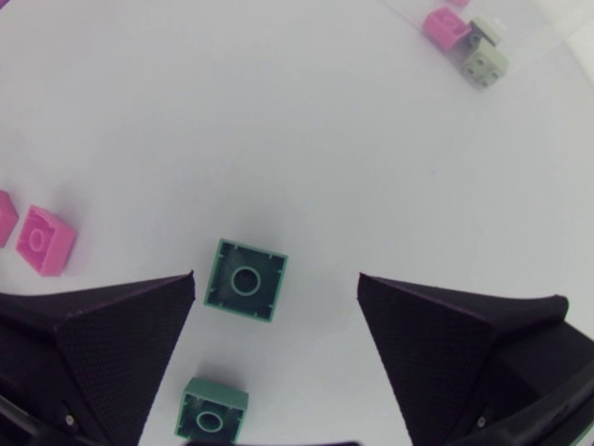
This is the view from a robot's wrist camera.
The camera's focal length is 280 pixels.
Which is closer: the green brick @ (248, 279), the surface at (392, 283)? Return JSON.
=> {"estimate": "surface at (392, 283)"}
How far off is the surface at (353, 388) from whoever took this picture? In inches, please. Return JSON.
=> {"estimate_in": 5.5}
distance camera the surface at (261, 188)
In inches, please. Return JSON.
=> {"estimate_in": 5.9}
What is the depth value of the surface at (151, 211)? In inches, please. Return JSON.
=> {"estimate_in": 5.6}
I need the actual distance from the green brick @ (248, 279) to the surface at (113, 166), not the on-screen one. In inches, please. Return JSON.
=> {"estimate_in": 4.2}
